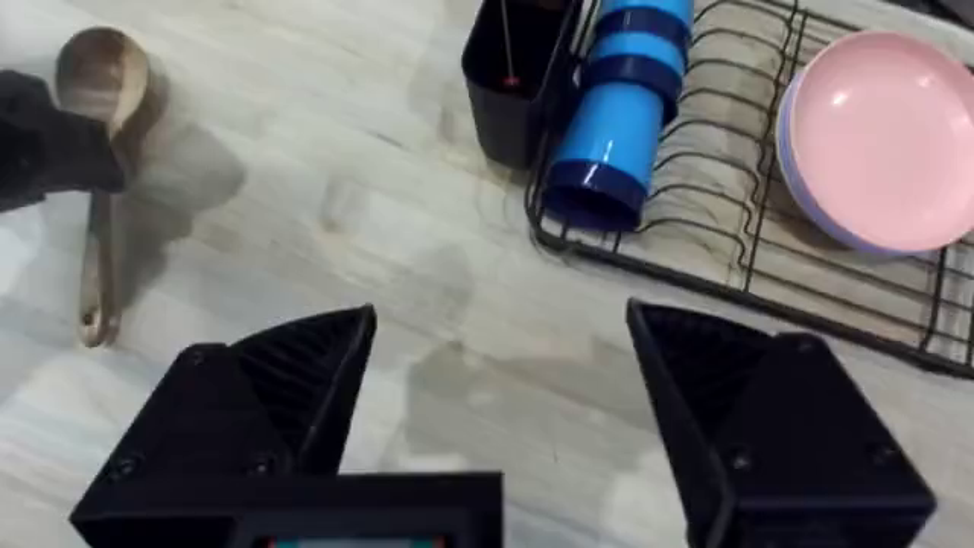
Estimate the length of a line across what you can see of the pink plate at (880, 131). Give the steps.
Physical size ≈ 17.0 cm
Opposite edges: (881, 32), (881, 247)
Apparent size = 247 - 32 = 215 px
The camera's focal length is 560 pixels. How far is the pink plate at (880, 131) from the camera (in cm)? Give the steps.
Depth = focal length * physical size / apparent size = 560 * 17.0 / 215 = 44.3 cm
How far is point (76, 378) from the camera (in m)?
0.413
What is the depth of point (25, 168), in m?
0.298
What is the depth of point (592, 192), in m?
0.425
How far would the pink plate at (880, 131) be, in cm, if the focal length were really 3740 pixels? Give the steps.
Depth = focal length * physical size / apparent size = 3740 * 17.0 / 215 = 295.7 cm
